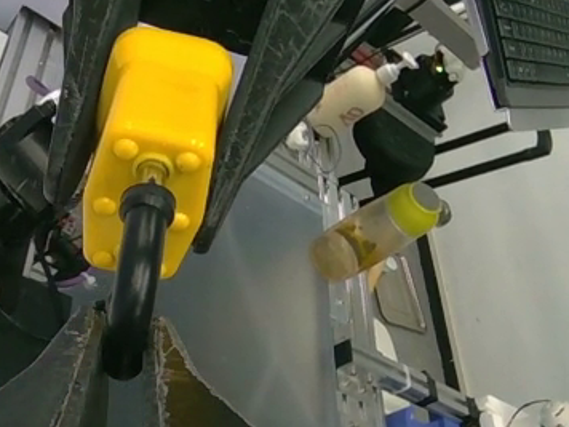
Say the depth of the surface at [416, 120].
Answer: 5.1 feet
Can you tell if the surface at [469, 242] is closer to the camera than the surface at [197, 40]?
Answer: No
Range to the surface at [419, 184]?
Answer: 2.9 feet
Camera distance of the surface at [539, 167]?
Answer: 9.2 feet
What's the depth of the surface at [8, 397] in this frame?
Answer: 0.3 feet
